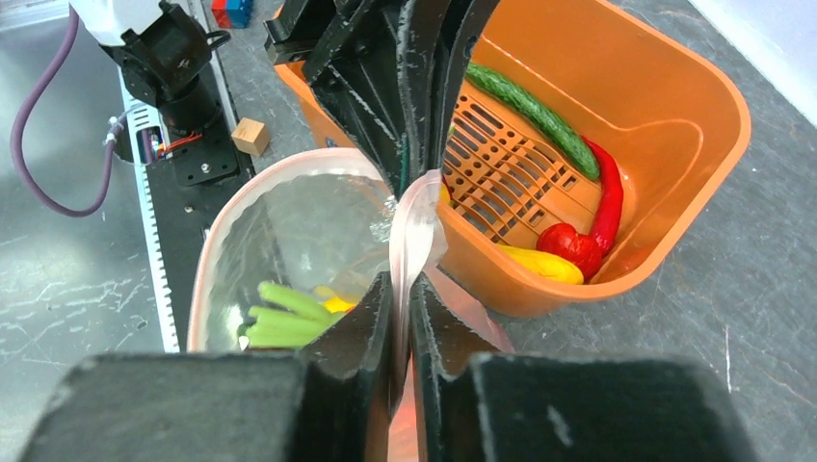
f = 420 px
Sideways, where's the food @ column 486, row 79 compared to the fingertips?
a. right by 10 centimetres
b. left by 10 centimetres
a
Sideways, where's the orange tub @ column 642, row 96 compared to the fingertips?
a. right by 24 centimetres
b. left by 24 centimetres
a
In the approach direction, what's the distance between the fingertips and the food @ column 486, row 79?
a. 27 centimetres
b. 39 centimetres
b
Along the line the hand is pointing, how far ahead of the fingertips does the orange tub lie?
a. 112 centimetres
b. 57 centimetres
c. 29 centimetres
c
